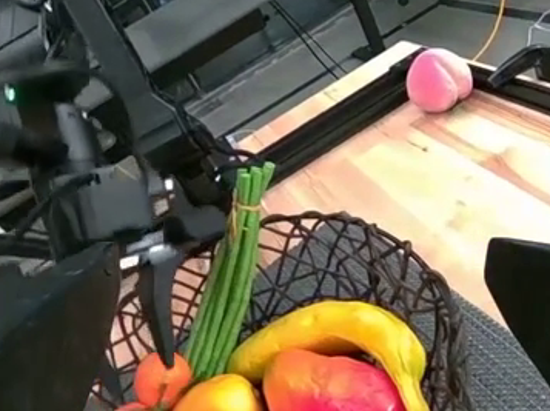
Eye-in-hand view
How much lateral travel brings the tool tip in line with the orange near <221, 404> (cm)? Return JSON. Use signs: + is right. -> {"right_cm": -3.8}
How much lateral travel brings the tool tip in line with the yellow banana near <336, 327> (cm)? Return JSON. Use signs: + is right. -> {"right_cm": 4.5}
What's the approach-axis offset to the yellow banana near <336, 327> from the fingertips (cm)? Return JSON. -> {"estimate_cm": 19.8}
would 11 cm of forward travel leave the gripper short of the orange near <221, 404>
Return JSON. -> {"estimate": true}
